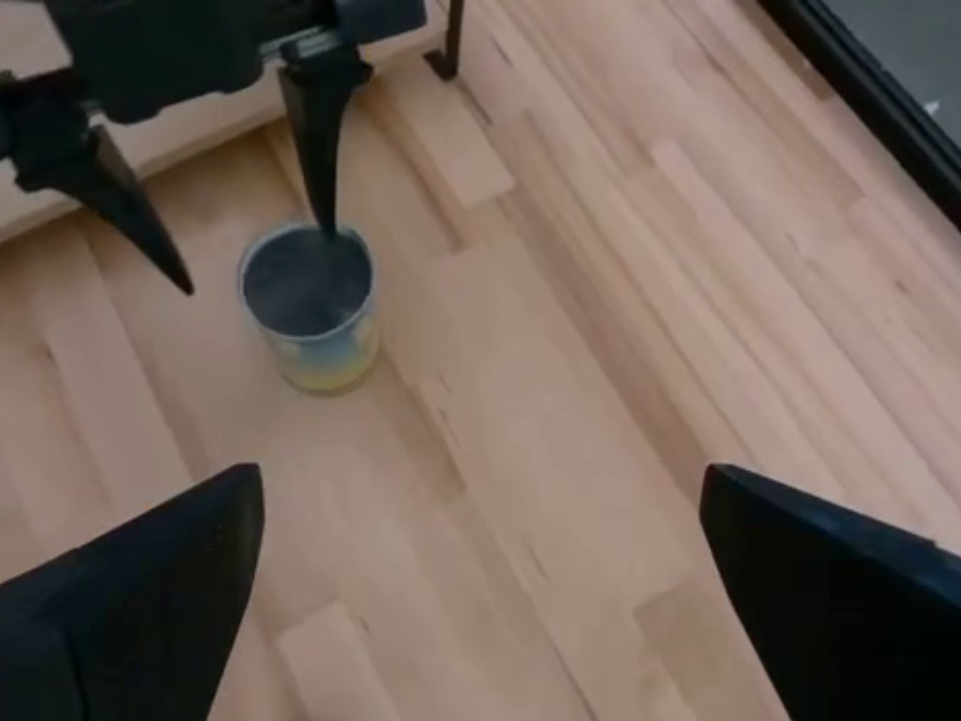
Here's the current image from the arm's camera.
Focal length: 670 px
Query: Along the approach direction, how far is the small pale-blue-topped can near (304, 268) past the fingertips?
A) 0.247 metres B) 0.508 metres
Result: A) 0.247 metres
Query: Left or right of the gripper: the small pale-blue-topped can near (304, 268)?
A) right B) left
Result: B) left
